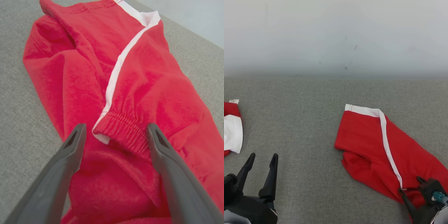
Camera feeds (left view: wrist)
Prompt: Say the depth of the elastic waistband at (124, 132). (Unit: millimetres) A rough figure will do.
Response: 108

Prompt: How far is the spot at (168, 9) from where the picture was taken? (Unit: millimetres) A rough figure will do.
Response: 428

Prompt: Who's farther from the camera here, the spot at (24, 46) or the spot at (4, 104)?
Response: spot at (24, 46)

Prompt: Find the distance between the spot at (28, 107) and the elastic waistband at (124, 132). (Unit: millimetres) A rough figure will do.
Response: 86

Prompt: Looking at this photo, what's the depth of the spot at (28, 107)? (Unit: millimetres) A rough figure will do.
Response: 134

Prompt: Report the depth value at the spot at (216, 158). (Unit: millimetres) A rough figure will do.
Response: 113

